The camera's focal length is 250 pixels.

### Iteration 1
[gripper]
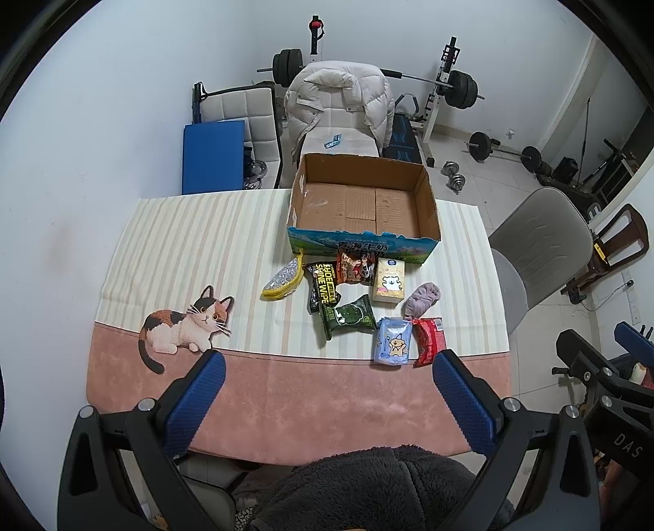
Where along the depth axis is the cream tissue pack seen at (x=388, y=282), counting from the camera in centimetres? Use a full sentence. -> The depth of the cream tissue pack seen at (x=388, y=282) is 51 cm.
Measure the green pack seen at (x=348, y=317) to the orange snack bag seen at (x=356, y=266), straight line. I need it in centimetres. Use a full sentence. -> Between the green pack seen at (x=348, y=317) and the orange snack bag seen at (x=356, y=266), the distance is 11 cm.
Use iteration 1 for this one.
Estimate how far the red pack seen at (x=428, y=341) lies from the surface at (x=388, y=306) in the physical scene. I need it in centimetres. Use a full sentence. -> A string stretched from the surface at (x=388, y=306) to the red pack seen at (x=428, y=341) would measure 12 cm.
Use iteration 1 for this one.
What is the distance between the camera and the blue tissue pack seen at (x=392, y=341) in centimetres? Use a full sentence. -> The camera is separated from the blue tissue pack seen at (x=392, y=341) by 47 cm.

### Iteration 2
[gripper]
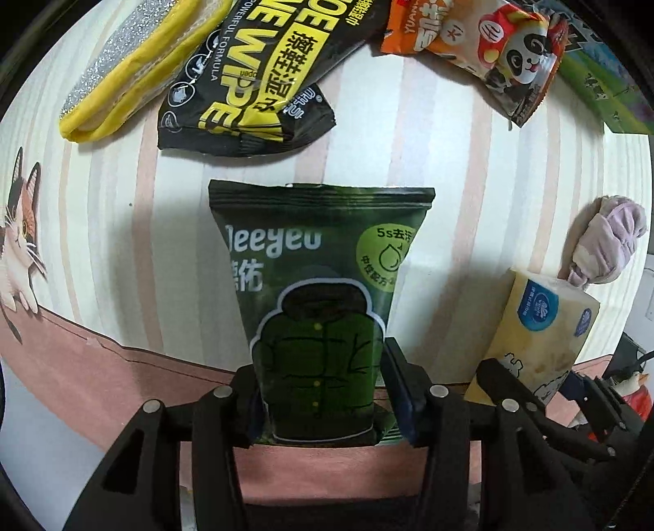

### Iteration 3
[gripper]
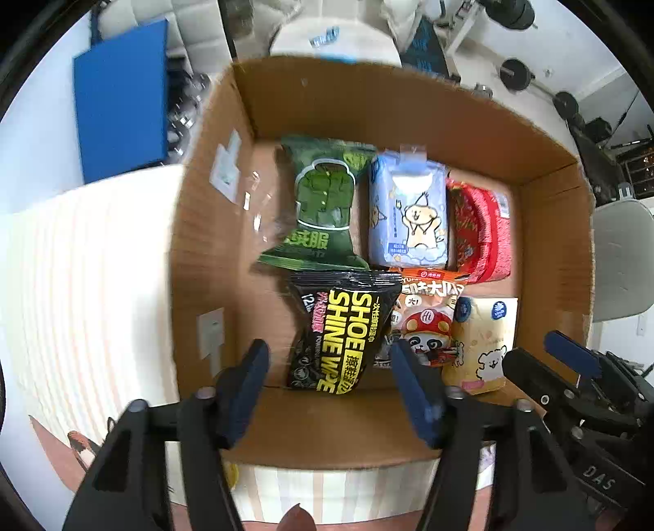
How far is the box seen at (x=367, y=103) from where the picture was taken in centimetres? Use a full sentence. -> From the lens, the box seen at (x=367, y=103) is about 15 cm away.
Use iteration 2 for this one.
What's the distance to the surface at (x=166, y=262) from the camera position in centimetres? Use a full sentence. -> The z-distance from the camera to the surface at (x=166, y=262) is 10 cm.
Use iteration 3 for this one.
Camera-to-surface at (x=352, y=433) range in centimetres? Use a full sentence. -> In camera coordinates, the surface at (x=352, y=433) has a depth of 14 cm.
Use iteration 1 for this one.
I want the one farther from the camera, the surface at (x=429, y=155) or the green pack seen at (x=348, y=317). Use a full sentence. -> Of the surface at (x=429, y=155) and the green pack seen at (x=348, y=317), the more remote from the camera is the surface at (x=429, y=155).
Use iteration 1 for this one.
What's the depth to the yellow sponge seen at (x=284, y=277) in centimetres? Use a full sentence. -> The z-distance from the camera to the yellow sponge seen at (x=284, y=277) is 52 cm.
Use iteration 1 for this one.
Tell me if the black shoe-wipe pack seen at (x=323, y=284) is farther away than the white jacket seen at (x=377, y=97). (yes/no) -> no
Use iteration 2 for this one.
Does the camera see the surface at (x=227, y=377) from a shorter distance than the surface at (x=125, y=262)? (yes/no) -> no
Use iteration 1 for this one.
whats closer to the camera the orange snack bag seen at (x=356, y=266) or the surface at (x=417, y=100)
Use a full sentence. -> Of the two, the orange snack bag seen at (x=356, y=266) and the surface at (x=417, y=100), the one nearest the camera is the orange snack bag seen at (x=356, y=266).
